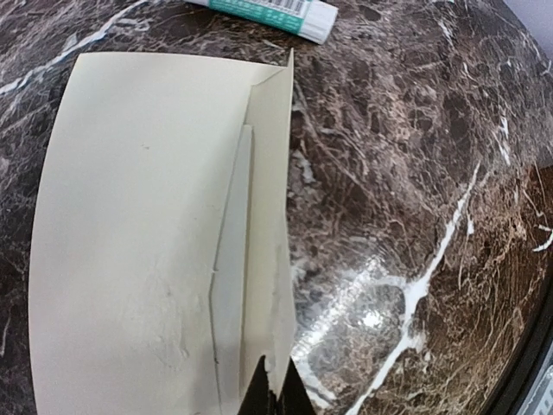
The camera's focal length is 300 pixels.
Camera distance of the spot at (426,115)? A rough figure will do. 155mm
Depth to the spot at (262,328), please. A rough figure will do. 112mm
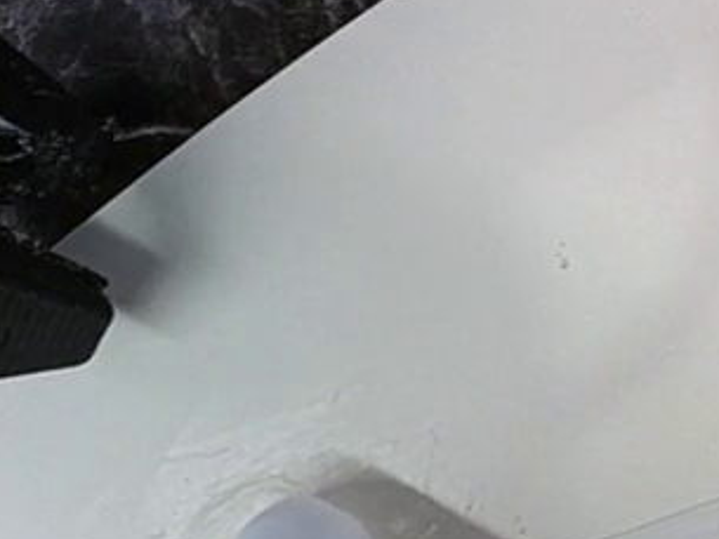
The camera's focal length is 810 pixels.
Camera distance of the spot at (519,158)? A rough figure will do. 116mm
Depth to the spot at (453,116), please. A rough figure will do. 120mm
